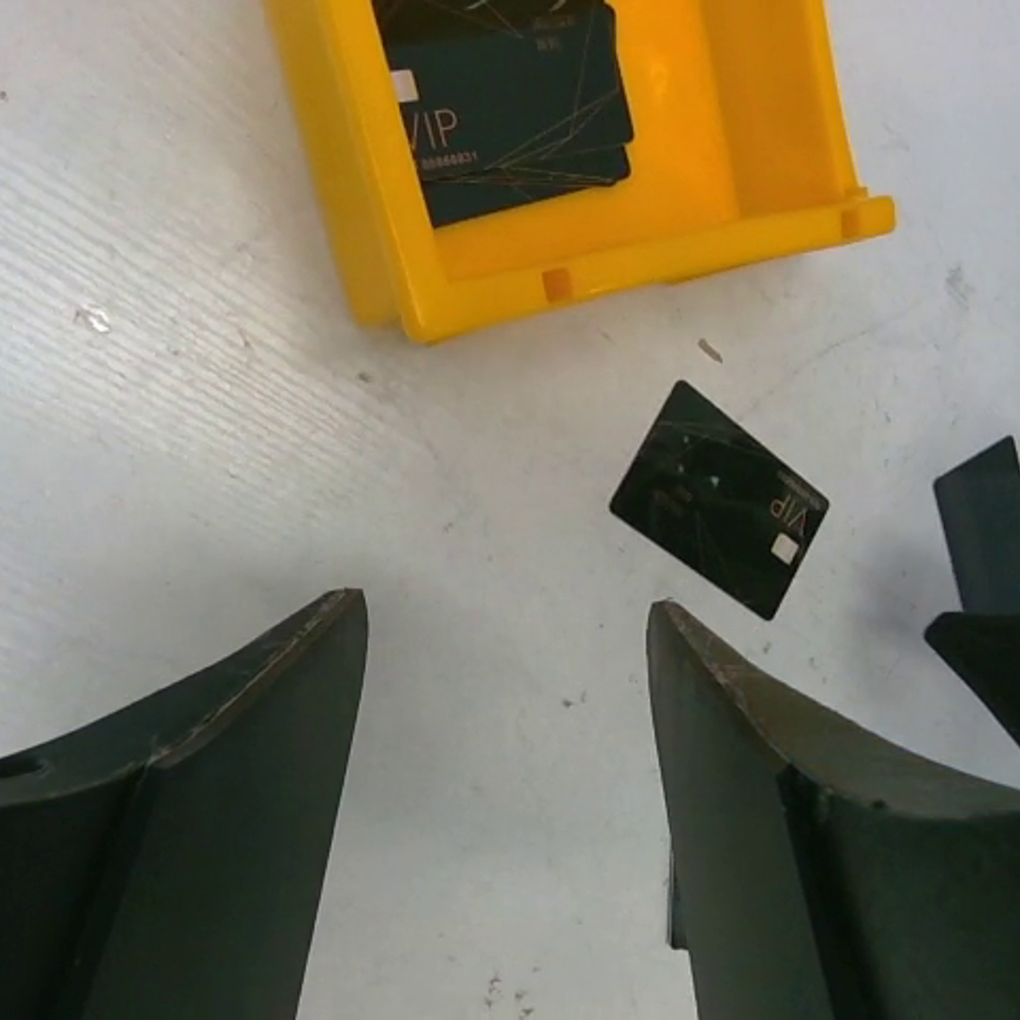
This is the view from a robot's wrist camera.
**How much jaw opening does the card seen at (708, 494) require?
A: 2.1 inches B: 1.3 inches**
A

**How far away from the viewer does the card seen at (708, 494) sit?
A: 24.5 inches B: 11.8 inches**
B

